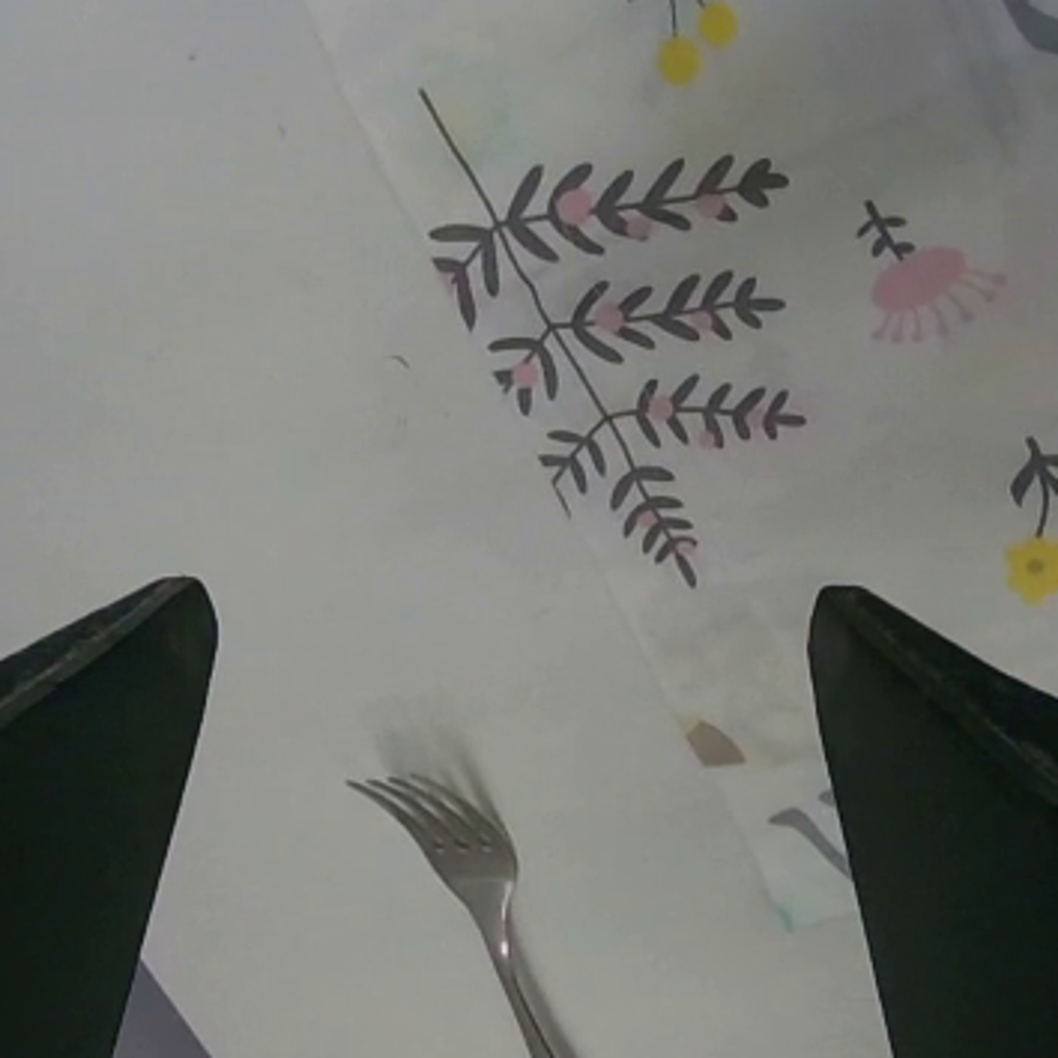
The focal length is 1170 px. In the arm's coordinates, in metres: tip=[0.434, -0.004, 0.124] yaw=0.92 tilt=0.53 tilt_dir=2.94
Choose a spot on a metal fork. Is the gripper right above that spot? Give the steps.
Metal fork: pixel (485, 913)
Where the gripper would land: (651, 362)
Gap right in the image ≈ -0.043 m
Gap up in the image ≈ -0.168 m
Image right, in the arm's axes = (cos(yaw), sin(yaw)) = (cos(0.92), sin(0.92)) = (0.606, 0.796)
Image up, in the arm's axes = (-sin(yaw), cos(yaw)) = (-0.796, 0.606)
Move = gap right * image right + gap up * image up = -0.043 * (0.606, 0.796) + (-0.168) * (-0.796, 0.606) = (0.108, -0.136) m
Goal = tip + move = (0.434, -0.004) + (0.108, -0.136) = (0.542, -0.140) m
Length of the move = sqrt(0.108^2 + (-0.136)^2) = 0.174 m
Lined up (within 0.02 m)? 0.174 >= 0.02, so no
